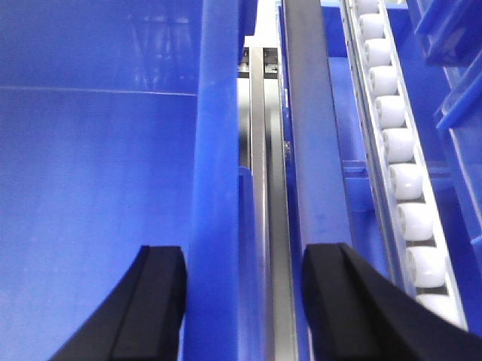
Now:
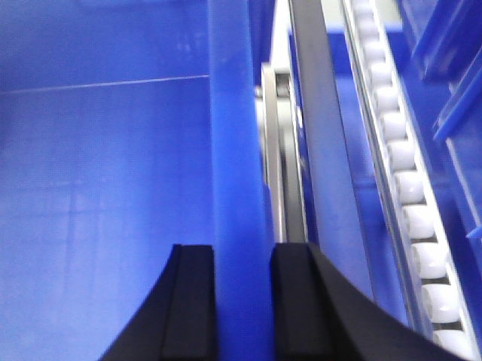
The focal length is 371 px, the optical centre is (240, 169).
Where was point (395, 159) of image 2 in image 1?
[392, 150]
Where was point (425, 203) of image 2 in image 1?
[423, 201]
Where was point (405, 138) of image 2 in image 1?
[404, 126]
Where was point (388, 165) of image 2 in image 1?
[384, 155]
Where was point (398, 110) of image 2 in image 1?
[396, 94]
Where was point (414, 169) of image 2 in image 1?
[413, 162]
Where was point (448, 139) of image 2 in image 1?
[452, 129]
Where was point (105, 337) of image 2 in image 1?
out of view
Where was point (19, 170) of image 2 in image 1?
out of view
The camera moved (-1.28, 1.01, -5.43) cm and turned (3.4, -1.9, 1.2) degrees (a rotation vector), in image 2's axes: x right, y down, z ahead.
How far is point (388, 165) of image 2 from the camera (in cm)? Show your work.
In image 1: (384, 155)
Lens distortion: small
With the camera's turn undone = (384, 155) rotated by (-3.4, 1.9, -1.2) degrees = (398, 174)
Shift in x = 398 - 388 = 10 px
Pixels from centre = 398 - 240 = 158 px
Depth = (focal length * move right - pixels from centre * move ahead) / shift = (371 * (-1.28) - 158 * (-5.43)) / 10 = (-474.88 - (-857.94)) / 10 = 383.06 / 10 = 38.3 cm
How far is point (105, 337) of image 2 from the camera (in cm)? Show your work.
In image 1: out of view, so can't triangulate
Depth by eye ≈ 26.1 cm
